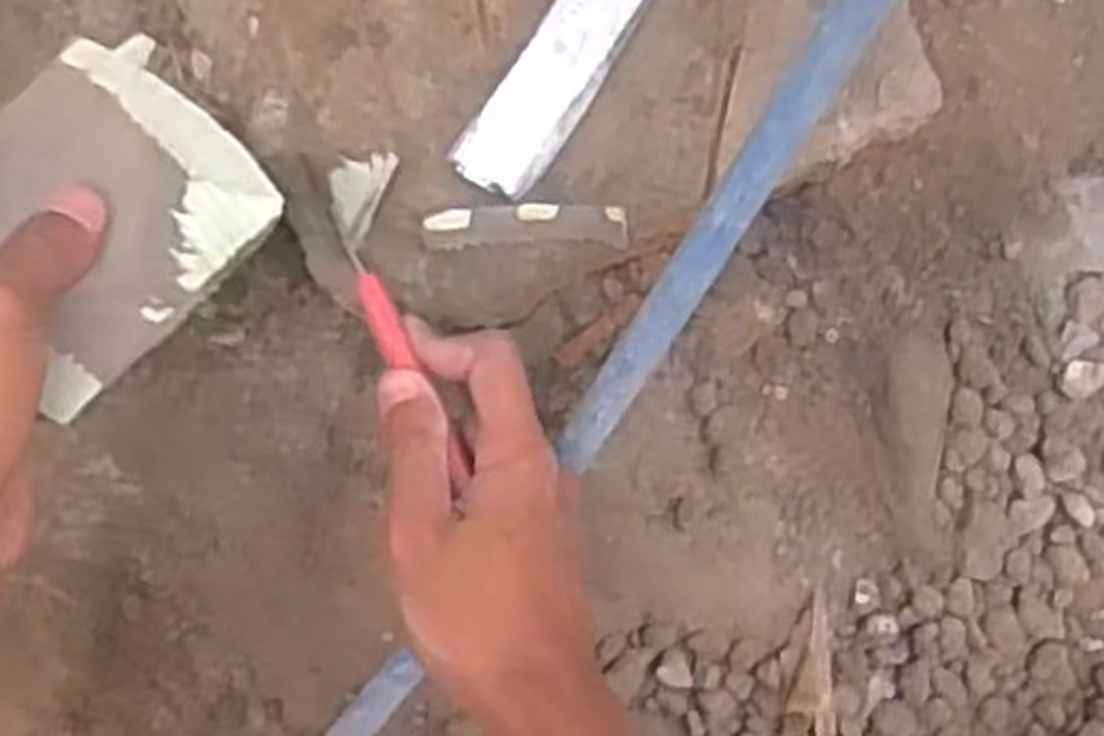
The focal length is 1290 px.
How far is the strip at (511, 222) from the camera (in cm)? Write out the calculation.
Opposite edges: (421, 225), (627, 225)
True size ≈ 8.1 cm
Size in the image = 627 - 421 = 206 px
Distance = focal length × true size / size in the image = 1290 × 8.1 / 206 = 50.7 cm
